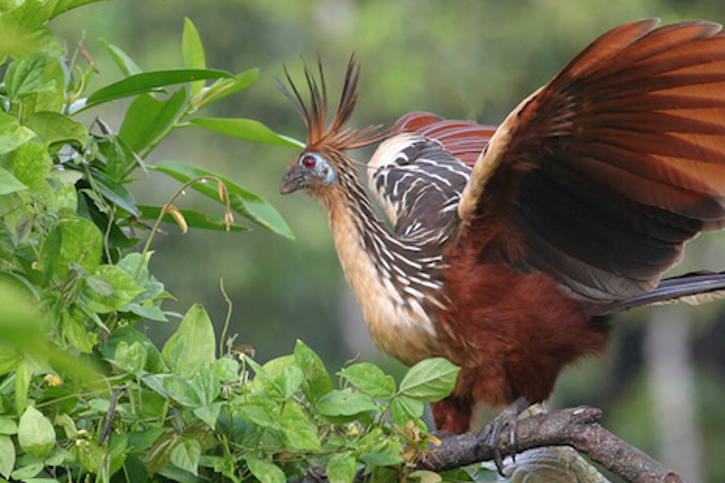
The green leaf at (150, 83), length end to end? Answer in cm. About 13 centimeters
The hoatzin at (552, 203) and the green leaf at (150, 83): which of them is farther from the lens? The hoatzin
